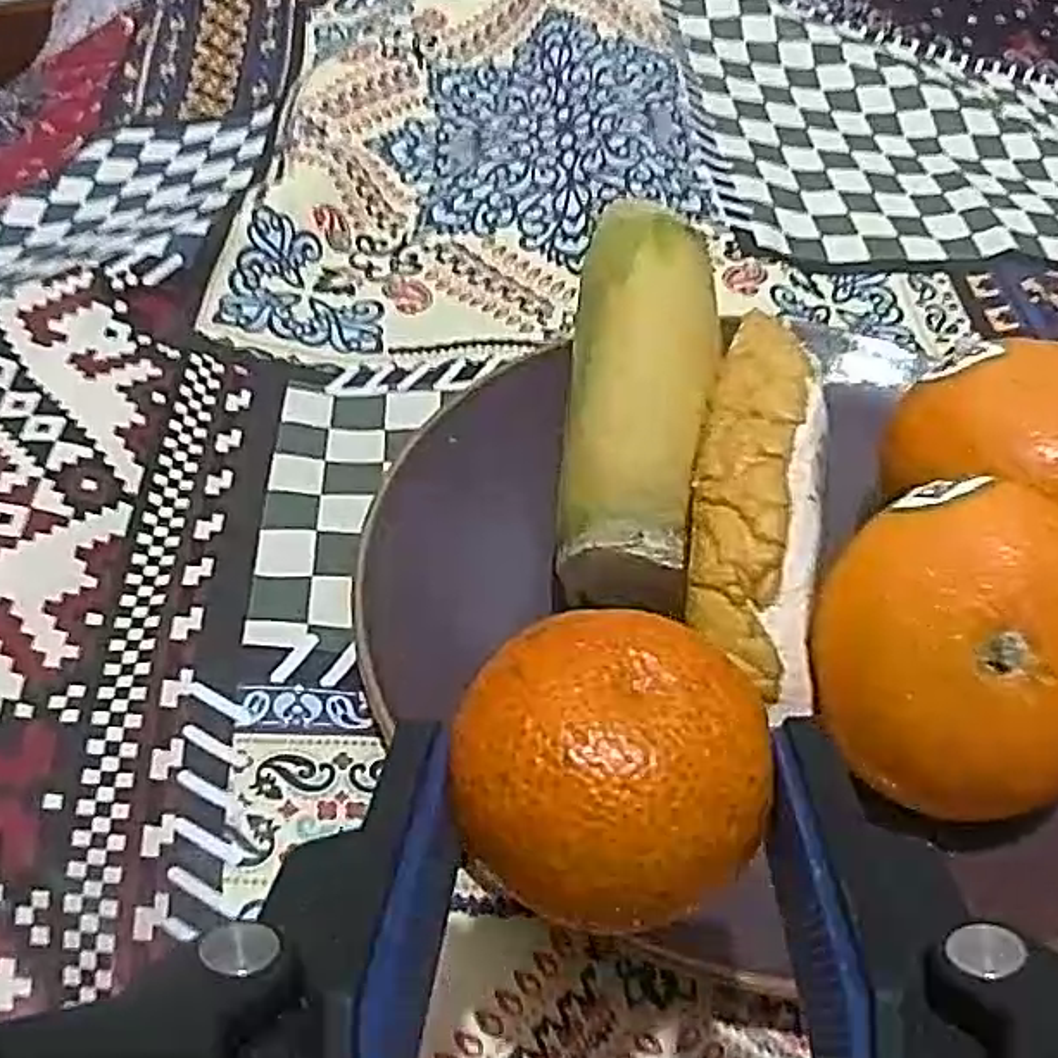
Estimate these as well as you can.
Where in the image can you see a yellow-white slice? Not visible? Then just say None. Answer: (755, 492)
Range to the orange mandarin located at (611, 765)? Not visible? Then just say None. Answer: It's roughly 101 mm from the lens.
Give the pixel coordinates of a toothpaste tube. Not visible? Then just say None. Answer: None
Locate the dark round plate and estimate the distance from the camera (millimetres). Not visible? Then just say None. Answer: (444, 506), 234 mm
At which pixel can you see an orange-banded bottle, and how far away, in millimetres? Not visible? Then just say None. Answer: None
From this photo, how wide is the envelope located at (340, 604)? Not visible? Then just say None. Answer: None
